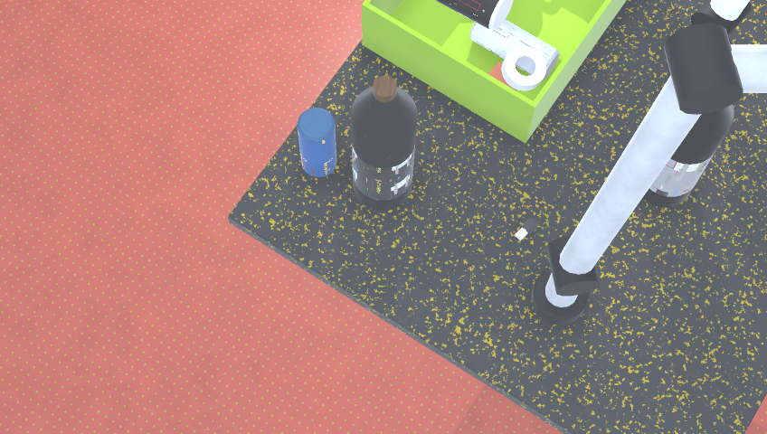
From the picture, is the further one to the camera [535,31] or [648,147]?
[535,31]

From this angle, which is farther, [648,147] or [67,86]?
[67,86]

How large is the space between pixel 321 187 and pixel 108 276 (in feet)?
2.944

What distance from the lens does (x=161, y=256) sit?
8.681 feet

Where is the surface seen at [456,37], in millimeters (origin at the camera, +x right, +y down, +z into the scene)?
(114, -281, 1981)

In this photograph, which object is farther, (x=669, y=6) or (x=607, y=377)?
(x=669, y=6)

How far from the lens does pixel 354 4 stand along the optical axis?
9.435 ft

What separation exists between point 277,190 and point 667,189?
569 millimetres

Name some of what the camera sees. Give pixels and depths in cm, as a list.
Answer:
- plug (526, 229): 185.0 cm
- bottle (383, 145): 166.1 cm

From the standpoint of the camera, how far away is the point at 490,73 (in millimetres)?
1911

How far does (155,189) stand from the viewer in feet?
8.865

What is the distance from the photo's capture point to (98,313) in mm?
2598

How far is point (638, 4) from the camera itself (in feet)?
6.593

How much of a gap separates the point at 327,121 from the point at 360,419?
0.918m

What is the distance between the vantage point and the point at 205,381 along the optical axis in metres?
2.548

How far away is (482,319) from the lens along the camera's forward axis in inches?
71.39

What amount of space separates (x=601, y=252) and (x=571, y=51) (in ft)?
1.251

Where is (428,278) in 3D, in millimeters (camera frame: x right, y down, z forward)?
(65, 90, 1835)
